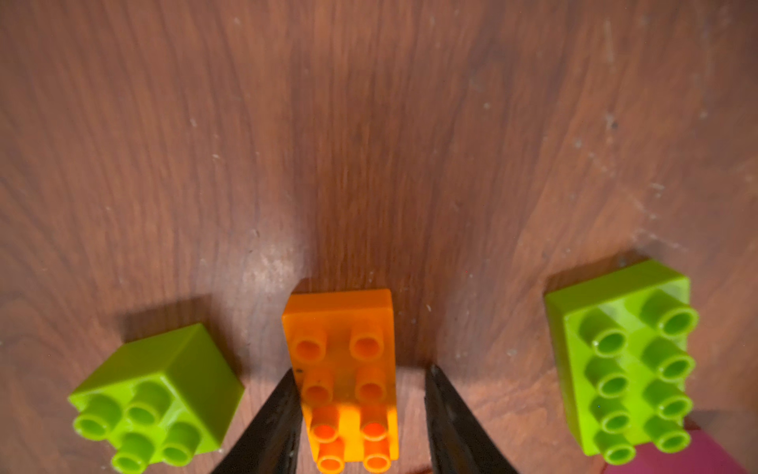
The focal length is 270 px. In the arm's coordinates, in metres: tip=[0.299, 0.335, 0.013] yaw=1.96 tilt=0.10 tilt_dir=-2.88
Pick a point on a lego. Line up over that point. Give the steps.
Lego: at (342, 348)
Where the gripper would land: (369, 384)
Error right in the picture ≈ -0.009 m
Error up in the picture ≈ 0.024 m
Picture right, in the arm's axes = (cos(yaw), sin(yaw)) = (cos(1.96), sin(1.96)) = (-0.379, 0.925)
Picture up, in the arm's axes = (-sin(yaw), cos(yaw)) = (-0.925, -0.379)
Move = error right × picture right + error up × picture up = -0.009 × (-0.379, 0.925) + 0.024 × (-0.925, -0.379) = (-0.019, -0.017) m
New position = tip + move = (0.299, 0.335) + (-0.019, -0.017) = (0.280, 0.318) m
Length of the move = √((-0.019)² + (-0.017)²) = 0.025 m
Already lined up (within 0.02 m)? 0.025 ≥ 0.02, so no
